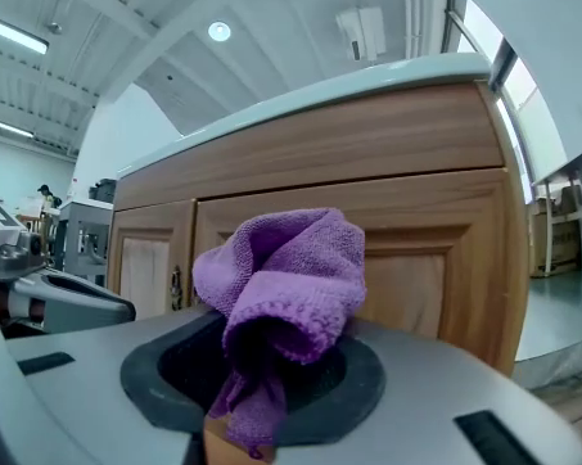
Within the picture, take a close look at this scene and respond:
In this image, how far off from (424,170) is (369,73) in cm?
9.1

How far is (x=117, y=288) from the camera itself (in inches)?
10.68

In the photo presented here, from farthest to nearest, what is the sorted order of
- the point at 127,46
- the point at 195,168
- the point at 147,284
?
the point at 127,46 → the point at 147,284 → the point at 195,168

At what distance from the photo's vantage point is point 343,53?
372.6 centimetres

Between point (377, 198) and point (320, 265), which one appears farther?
point (377, 198)

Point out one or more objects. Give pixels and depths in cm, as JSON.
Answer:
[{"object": "cloth", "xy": [284, 274], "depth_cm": 8.5}]

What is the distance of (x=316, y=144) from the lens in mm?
148

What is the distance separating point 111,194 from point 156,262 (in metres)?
2.742

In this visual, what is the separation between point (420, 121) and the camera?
118mm

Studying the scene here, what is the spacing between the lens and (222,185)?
0.597 feet

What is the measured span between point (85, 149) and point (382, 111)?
11.978ft

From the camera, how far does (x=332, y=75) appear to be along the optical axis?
4.474 meters

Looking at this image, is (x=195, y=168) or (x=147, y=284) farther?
(x=147, y=284)

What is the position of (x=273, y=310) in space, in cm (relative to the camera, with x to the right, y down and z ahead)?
(-0.6, 2.7, 6.7)

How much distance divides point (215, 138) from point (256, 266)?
172mm

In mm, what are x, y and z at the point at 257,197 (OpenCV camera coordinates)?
(-29, -31, 165)

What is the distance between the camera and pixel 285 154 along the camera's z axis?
158 mm

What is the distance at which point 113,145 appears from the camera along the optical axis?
219.7 centimetres
